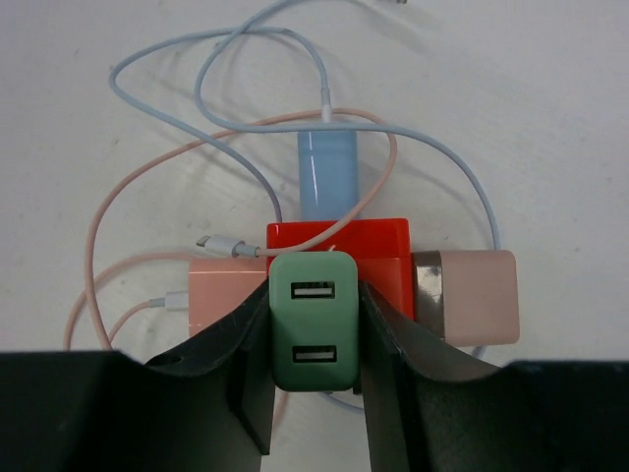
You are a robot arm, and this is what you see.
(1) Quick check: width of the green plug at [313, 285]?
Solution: 24 mm
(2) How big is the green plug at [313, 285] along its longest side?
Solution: 39 mm
